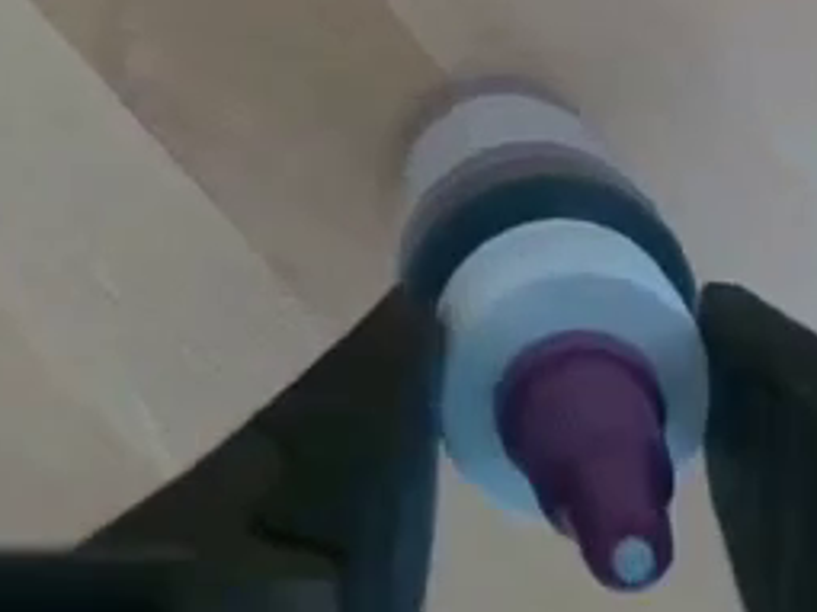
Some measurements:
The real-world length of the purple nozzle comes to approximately 0.02 metres.
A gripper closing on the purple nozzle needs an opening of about 0.01 metres.
